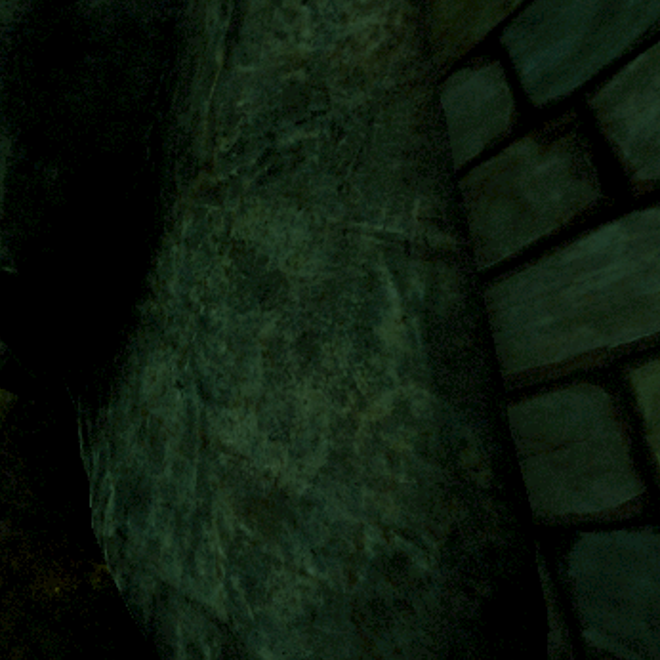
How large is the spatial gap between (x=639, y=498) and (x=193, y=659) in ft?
7.09

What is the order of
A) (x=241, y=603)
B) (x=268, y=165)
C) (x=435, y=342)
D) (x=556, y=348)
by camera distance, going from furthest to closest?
(x=268, y=165) → (x=241, y=603) → (x=435, y=342) → (x=556, y=348)

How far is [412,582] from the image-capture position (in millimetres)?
2312

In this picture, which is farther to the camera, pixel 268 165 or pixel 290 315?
pixel 268 165

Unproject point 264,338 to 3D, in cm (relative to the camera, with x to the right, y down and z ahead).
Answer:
(-32, 3, 286)

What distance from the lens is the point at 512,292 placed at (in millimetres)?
2238

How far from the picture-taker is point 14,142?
137 inches

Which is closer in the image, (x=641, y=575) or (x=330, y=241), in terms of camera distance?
(x=641, y=575)

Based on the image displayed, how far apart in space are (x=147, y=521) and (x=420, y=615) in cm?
158

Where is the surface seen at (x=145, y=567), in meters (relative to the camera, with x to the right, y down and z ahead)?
(-0.97, 1.22, 3.20)

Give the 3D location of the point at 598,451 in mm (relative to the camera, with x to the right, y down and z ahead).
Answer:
(821, 366, 2009)

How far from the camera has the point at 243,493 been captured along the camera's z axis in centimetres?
281

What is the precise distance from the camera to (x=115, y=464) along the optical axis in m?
3.48

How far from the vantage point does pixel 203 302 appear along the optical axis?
10.4 feet

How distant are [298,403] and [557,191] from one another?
4.37ft

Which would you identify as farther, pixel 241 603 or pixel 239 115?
pixel 239 115

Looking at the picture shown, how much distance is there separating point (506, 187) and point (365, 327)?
761 mm

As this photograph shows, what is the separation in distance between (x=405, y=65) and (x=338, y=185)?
58 centimetres

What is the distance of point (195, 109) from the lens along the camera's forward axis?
10.8 ft

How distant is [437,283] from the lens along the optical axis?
2.40 meters

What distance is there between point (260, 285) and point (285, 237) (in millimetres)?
262

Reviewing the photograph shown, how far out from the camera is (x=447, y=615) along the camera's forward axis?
2262mm

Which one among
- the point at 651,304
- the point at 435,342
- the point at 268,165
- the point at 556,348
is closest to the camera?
the point at 651,304
